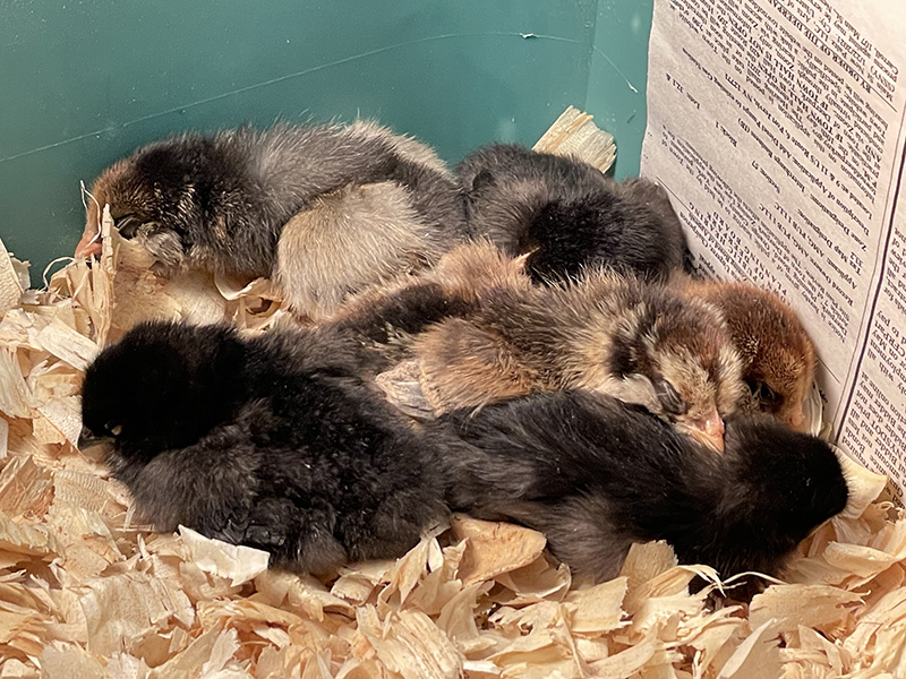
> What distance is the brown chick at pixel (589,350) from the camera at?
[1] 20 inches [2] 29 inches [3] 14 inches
3
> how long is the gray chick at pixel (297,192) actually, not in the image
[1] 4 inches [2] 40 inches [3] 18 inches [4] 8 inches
1
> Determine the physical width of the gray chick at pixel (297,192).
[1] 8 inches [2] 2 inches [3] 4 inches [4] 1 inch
2
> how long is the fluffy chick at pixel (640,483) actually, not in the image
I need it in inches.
3 inches
